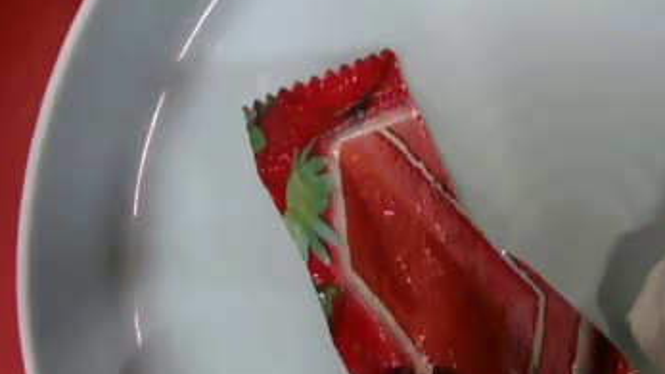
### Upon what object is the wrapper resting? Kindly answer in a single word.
Plate

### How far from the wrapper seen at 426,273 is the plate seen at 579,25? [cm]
approx. 5.8 cm

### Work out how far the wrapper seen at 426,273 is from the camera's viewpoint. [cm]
approx. 10.9 cm

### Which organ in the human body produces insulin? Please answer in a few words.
The pancreas

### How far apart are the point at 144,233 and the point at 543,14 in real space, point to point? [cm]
approx. 8.5 cm

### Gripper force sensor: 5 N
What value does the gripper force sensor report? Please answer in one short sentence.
The gripper force sensor reports 5 N.

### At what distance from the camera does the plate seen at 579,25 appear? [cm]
approx. 11.8 cm

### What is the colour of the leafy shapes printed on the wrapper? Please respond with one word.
Green

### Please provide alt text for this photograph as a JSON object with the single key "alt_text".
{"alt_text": "A shiny red wrapper with a serrated end and green leafy print lies on a white plate."}

